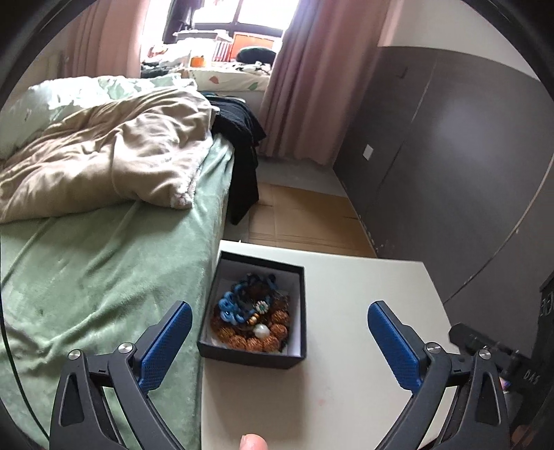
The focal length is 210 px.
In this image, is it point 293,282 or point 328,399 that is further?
point 293,282

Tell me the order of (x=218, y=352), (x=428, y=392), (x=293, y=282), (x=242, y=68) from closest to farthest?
(x=428, y=392) < (x=218, y=352) < (x=293, y=282) < (x=242, y=68)

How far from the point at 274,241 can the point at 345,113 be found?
3.571ft

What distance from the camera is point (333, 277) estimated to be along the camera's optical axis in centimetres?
33.3

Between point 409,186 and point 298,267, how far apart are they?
90.4 cm

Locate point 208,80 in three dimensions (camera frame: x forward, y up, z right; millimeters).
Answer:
(1151, 1147, -505)

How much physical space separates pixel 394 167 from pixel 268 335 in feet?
3.587

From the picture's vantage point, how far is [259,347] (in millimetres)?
197

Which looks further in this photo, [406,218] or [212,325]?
[406,218]

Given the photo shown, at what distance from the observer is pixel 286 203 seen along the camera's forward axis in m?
1.222

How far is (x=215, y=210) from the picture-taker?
404mm

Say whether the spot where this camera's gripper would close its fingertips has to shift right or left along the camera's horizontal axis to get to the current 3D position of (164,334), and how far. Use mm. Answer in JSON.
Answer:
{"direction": "left", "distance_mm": 48}

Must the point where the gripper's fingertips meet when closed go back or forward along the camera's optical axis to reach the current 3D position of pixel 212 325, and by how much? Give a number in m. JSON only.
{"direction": "forward", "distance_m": 0.081}

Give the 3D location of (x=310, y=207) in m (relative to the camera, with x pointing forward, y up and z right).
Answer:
(1.244, 0.193, 0.188)

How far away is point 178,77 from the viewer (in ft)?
2.682

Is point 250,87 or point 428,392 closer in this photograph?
point 428,392

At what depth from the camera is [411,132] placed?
0.819 m

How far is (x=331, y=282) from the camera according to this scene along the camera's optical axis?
12.83 inches

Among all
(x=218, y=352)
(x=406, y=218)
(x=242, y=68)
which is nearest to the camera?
(x=218, y=352)

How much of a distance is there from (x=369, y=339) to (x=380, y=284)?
0.375ft

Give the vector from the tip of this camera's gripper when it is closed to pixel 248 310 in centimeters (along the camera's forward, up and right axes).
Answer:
(9.9, -4.4, -3.3)

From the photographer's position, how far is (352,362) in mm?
237

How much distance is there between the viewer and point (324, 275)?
33.4 cm

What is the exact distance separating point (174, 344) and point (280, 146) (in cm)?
158.6

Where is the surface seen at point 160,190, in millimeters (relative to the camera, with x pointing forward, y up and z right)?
(320, 85, -203)

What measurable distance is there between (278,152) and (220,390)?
157.0 centimetres

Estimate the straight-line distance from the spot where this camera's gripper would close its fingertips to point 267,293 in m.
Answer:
0.120
